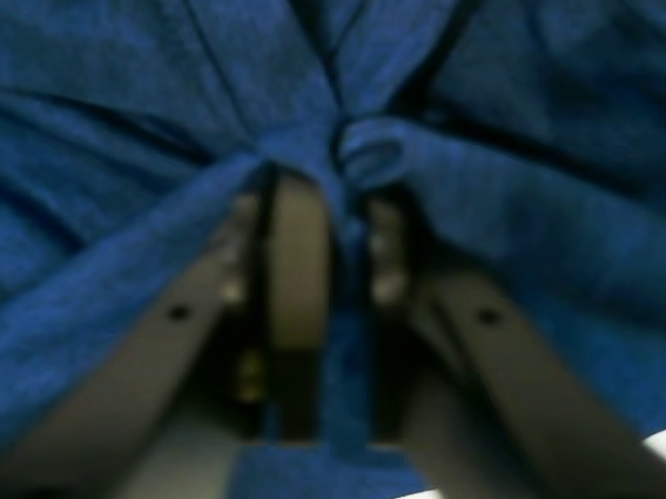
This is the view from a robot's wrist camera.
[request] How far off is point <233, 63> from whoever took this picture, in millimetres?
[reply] Estimated at 119 millimetres.
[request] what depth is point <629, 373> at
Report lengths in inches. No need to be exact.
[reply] That's 5 inches.
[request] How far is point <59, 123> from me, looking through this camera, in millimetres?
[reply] Approximately 138 millimetres.
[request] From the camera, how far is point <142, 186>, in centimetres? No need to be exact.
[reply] It's roughly 14 centimetres from the lens.
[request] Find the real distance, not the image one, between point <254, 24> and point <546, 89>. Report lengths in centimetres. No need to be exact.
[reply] My estimate is 5 centimetres.
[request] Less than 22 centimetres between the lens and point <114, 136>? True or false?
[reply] True
